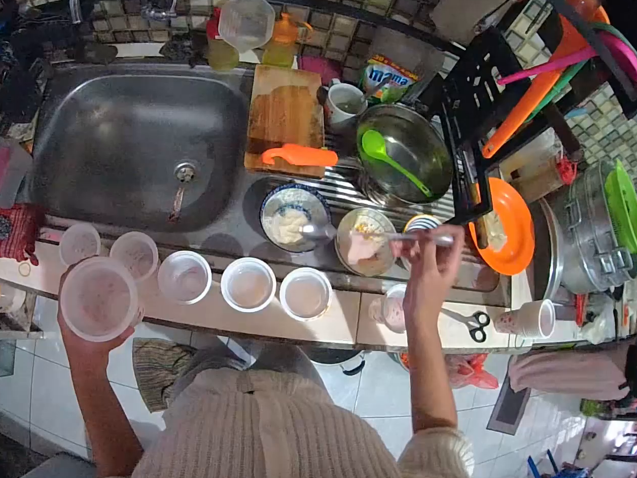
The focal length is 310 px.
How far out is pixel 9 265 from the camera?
36.0 centimetres

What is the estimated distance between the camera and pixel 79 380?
0.733 feet

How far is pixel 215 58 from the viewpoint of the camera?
0.556 meters

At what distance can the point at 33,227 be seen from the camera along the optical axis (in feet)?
1.293

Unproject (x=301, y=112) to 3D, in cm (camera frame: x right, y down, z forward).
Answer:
(-2.2, -22.7, 53.4)

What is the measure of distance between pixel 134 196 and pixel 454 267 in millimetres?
629

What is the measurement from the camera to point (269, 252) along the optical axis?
528 mm

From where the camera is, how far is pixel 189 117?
64.6 centimetres

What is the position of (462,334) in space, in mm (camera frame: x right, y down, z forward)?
(297, 182, 557)

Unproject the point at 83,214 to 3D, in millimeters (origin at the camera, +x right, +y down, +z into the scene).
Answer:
(-522, -61, 555)

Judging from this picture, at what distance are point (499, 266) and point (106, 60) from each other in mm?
1020

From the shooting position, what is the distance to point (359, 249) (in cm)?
53.7

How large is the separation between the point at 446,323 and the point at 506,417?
1.722 m

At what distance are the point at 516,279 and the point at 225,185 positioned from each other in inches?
28.45

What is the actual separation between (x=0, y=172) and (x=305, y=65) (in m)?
0.684

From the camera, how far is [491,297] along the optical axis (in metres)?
0.605

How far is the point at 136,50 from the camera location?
53.3 centimetres
